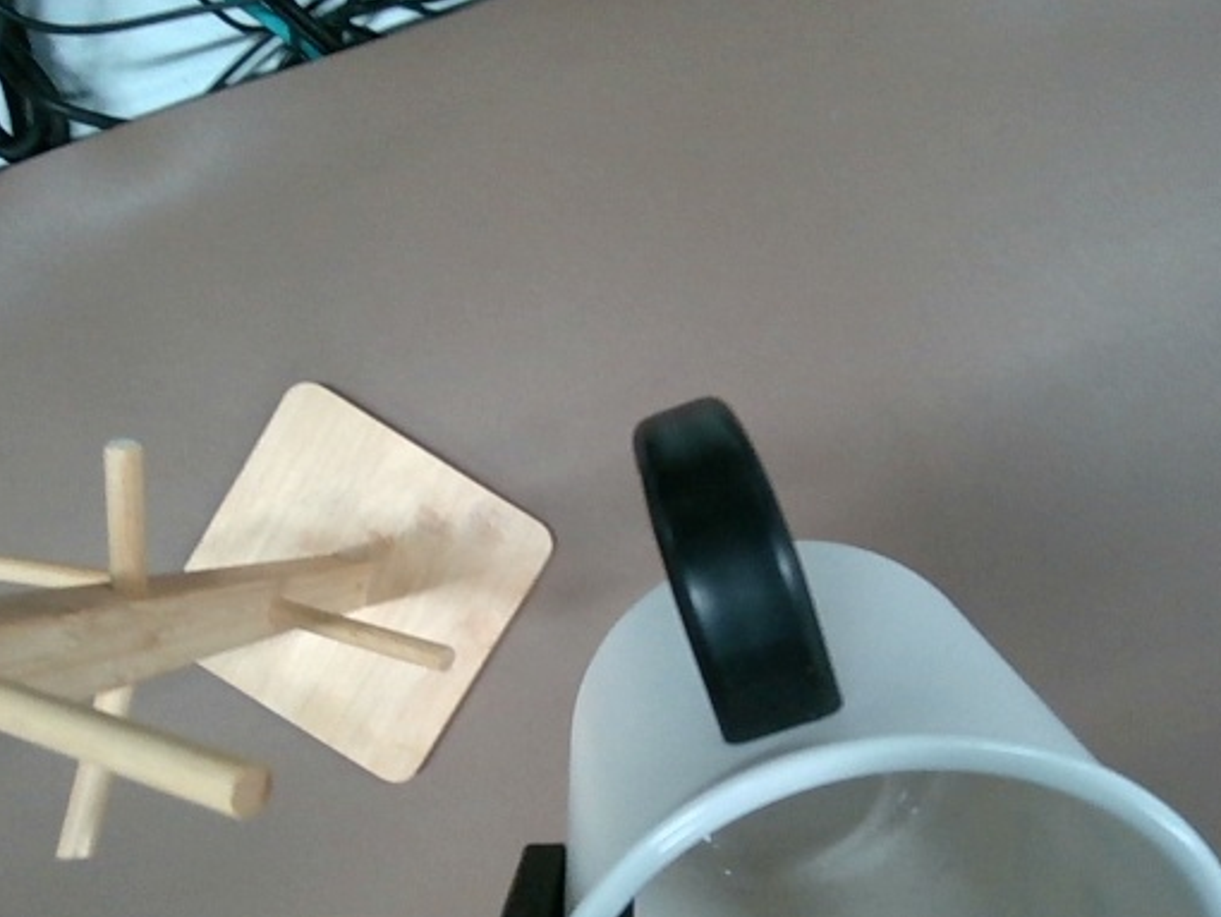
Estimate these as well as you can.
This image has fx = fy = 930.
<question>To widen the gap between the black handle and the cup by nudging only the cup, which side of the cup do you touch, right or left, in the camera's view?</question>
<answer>left</answer>
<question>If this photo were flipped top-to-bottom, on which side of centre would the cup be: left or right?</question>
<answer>right</answer>
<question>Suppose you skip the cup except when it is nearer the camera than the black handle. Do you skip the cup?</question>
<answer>yes</answer>
